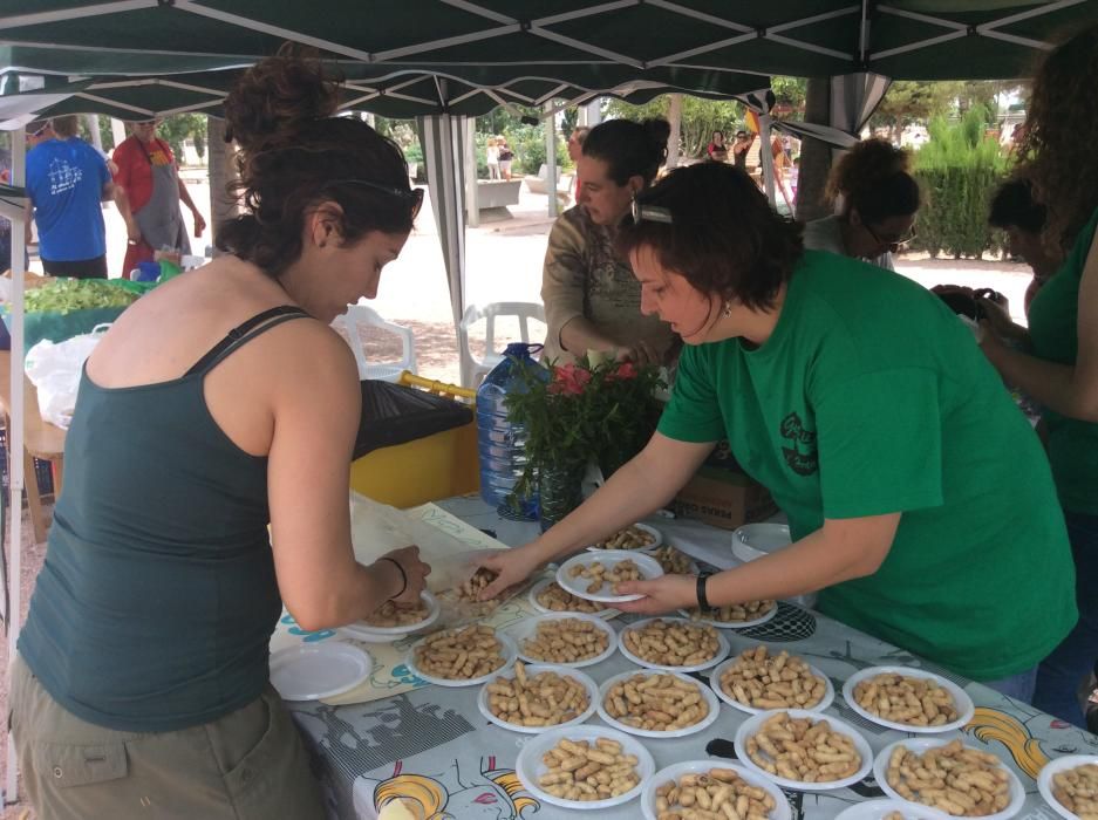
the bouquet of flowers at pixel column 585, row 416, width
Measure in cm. Approximately 27.8 centimeters.
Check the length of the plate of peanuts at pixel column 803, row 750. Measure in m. Approximately 0.189 meters.
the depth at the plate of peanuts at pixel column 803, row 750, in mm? Approximately 1815 millimeters.
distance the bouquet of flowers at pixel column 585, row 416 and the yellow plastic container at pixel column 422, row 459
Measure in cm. Approximately 49.7 centimeters.
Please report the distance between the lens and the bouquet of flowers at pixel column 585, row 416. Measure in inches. Approximately 96.8 inches.
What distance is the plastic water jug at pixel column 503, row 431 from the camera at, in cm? Approximately 267.5 centimeters.
